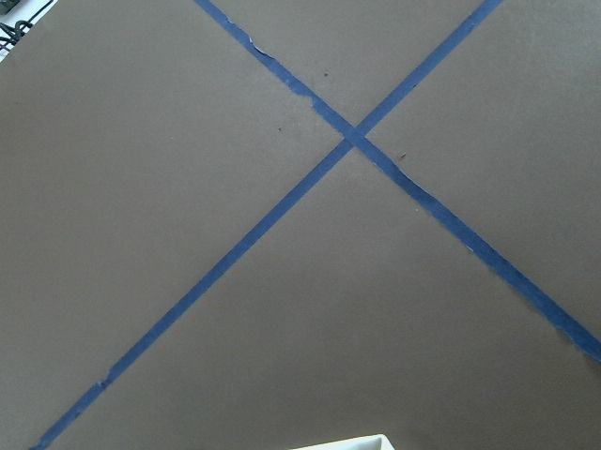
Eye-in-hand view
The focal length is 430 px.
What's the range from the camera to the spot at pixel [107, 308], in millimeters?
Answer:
Roughly 351 mm.
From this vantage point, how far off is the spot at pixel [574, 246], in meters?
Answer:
Looks like 0.248 m.
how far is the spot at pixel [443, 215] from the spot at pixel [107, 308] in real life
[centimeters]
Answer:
I'd say 26.9 cm.
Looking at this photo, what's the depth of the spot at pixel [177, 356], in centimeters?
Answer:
I'd estimate 31.7 cm.
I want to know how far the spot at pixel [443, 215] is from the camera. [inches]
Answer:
That's 11.0 in.
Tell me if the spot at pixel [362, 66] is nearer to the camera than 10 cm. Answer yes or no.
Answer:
No.
